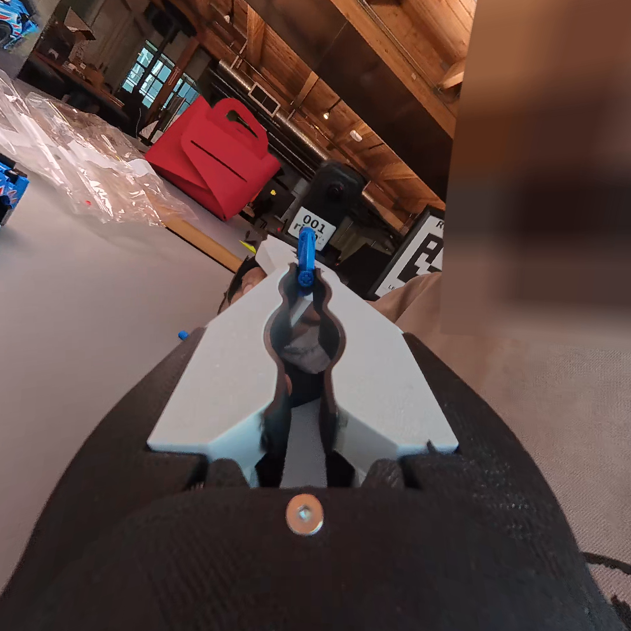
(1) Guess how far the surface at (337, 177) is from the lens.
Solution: Close to 27.4 centimetres.
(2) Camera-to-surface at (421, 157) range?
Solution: About 408.9 centimetres from the camera.
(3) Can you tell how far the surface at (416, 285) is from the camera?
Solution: About 44.9 centimetres.
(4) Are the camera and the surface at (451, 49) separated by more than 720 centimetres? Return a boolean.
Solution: False
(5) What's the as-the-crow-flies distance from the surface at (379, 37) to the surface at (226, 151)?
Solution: Around 363.6 centimetres, point to point.
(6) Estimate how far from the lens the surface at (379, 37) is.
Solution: The depth is 328.9 centimetres.
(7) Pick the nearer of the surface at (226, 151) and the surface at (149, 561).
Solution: The surface at (149, 561) sits closer.
